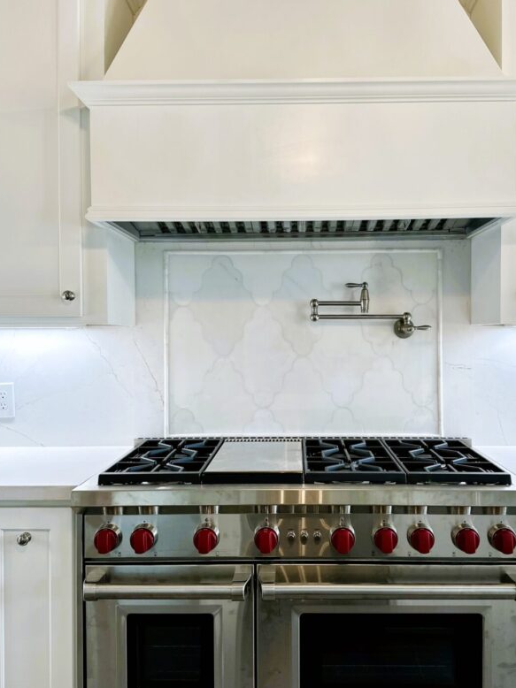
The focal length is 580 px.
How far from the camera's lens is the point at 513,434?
2077 mm

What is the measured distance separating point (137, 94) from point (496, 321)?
1254 millimetres

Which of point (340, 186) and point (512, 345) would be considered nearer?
point (340, 186)

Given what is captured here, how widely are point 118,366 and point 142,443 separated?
30 centimetres

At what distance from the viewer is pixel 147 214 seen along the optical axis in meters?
1.65

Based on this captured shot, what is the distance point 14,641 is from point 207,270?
1.28 metres

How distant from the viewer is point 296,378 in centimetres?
212

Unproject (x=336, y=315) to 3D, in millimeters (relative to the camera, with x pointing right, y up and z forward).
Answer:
(289, 105, 2094)

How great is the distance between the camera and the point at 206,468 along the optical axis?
164 centimetres

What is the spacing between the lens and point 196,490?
1.54 m

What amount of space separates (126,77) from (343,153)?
66cm

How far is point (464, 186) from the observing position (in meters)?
1.60

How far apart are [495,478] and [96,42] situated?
1.69m

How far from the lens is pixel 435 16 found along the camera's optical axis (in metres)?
1.65

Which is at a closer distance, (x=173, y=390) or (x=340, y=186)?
(x=340, y=186)

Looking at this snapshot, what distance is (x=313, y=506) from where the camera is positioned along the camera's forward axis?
152cm

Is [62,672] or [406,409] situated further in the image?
[406,409]

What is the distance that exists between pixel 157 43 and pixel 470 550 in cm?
165

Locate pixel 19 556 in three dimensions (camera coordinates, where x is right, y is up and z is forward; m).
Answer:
(-0.64, -0.57, 1.59)

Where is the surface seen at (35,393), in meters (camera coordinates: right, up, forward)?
(-0.81, -0.18, 2.17)

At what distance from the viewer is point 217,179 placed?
5.39 ft
